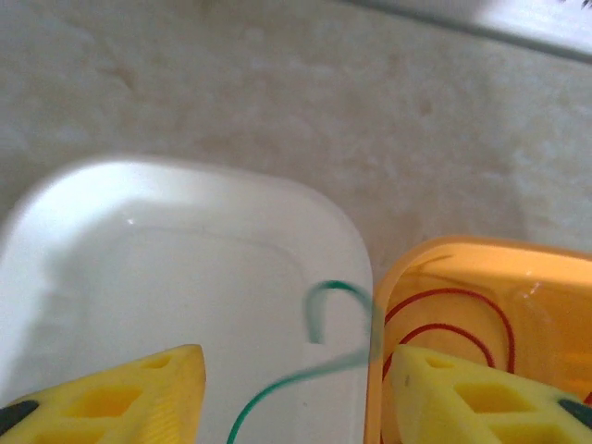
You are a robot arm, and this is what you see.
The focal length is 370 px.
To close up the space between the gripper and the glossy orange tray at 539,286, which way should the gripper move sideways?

right

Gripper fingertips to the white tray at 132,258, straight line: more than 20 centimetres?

no

